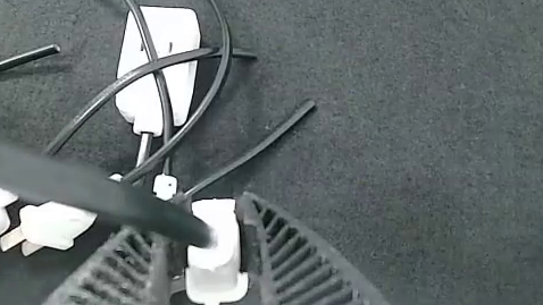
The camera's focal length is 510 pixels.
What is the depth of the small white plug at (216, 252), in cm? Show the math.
Physical size ≈ 1.2 cm
Edge pixels: (188, 252), (240, 252)
Size in the image = 240 − 188 = 52 px
Depth = focal length × physical size ÷ size in the image = 510 × 1.2 ÷ 52 = 11.8 cm
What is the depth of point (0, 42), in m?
0.247
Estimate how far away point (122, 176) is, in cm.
21.8
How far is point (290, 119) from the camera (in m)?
0.225
